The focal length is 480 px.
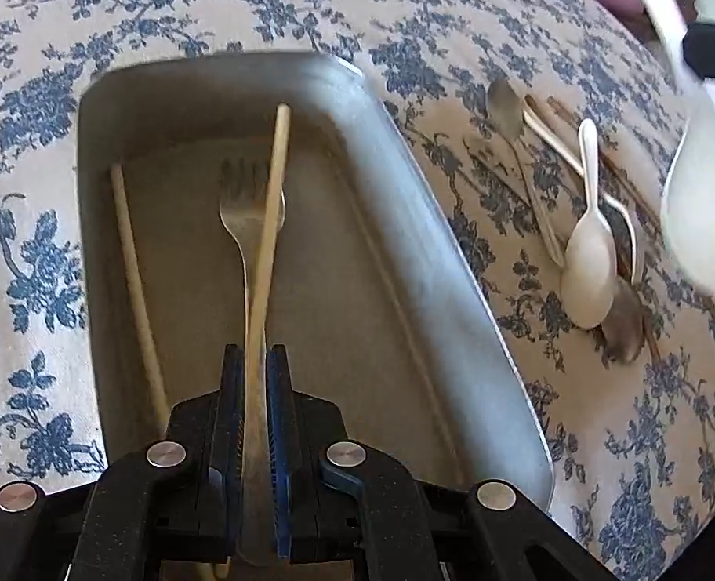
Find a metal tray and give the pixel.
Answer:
(445, 256)

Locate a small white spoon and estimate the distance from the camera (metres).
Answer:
[590, 256], 0.232 metres

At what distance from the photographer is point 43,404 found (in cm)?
14.6

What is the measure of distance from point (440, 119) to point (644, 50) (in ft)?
1.430

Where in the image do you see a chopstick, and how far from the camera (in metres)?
[136,278], 0.177 metres

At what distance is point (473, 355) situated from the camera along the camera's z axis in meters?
0.165

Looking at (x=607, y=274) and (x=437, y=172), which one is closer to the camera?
(x=607, y=274)

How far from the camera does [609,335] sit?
0.236 meters

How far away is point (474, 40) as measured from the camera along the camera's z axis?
346 mm

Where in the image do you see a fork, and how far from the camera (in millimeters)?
(246, 217), 189 millimeters

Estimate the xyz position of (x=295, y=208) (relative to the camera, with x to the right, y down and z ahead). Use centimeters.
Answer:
(-2.8, -3.7, 21.6)

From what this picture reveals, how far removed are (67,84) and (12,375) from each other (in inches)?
6.72

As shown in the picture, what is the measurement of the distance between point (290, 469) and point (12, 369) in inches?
5.30

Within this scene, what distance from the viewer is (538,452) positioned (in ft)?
0.453

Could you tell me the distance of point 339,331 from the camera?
19.6cm

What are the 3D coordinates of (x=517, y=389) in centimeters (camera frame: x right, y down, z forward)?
(5.1, 3.1, 14.6)

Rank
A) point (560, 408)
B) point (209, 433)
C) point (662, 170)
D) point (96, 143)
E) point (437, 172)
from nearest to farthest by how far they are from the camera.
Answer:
point (209, 433)
point (96, 143)
point (560, 408)
point (437, 172)
point (662, 170)

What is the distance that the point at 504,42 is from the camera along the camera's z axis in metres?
0.359

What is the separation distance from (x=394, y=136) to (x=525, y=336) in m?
0.113

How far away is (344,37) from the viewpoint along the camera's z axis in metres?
0.297

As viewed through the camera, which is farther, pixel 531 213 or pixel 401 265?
pixel 531 213
